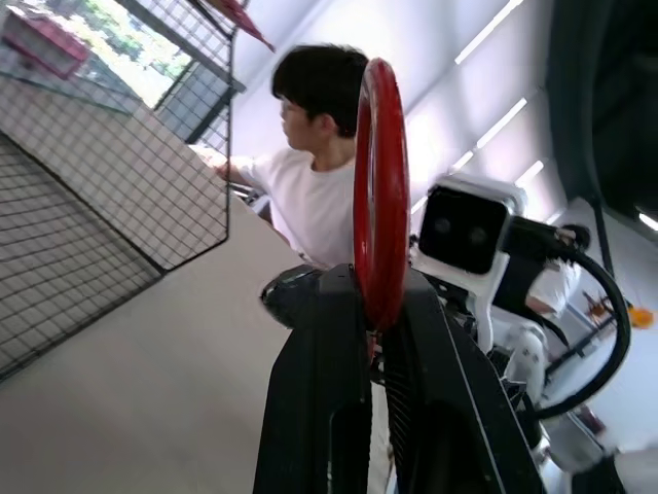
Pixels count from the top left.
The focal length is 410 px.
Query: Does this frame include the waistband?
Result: no
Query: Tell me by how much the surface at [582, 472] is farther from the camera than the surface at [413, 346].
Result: 29.0 centimetres
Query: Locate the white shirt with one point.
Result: [318, 185]
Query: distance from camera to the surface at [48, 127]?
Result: 43.9 centimetres
